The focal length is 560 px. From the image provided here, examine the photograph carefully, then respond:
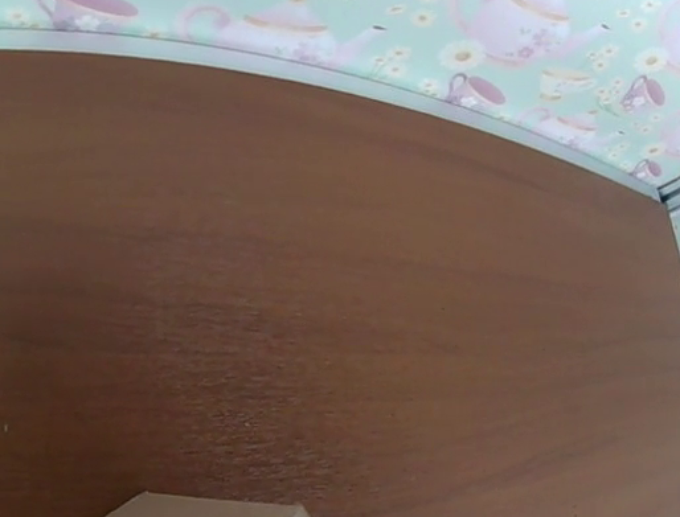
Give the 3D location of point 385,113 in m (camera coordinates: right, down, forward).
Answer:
(0.035, -0.106, 0.397)

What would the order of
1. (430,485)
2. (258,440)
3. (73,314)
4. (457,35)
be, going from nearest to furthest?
(73,314) → (258,440) → (430,485) → (457,35)

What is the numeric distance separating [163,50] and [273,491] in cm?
27.9

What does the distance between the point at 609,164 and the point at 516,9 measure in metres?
0.31

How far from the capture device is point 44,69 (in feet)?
0.92

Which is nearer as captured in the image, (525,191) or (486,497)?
(486,497)

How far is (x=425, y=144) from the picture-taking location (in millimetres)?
405

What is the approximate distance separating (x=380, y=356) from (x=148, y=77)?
21.7cm

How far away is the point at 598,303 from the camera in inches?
18.14

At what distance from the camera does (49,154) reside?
266 millimetres

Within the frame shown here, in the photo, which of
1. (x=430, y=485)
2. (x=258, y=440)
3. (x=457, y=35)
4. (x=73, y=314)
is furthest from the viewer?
(x=457, y=35)

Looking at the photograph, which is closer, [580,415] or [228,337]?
[228,337]

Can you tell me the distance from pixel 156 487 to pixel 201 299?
0.321ft

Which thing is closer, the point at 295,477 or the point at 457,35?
the point at 295,477

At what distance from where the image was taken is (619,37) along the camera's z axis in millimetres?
393

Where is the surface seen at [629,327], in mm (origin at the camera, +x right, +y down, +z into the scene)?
(283, 56, 480)

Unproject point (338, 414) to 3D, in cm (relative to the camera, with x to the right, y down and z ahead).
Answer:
(0.0, 8.4, 29.7)

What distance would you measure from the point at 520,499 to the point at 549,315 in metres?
0.14

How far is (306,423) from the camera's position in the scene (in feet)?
0.94

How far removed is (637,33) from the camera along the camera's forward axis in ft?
1.26

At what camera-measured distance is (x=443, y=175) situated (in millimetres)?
404

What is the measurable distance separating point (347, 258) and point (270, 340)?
0.239ft

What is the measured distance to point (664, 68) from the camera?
42.8 centimetres
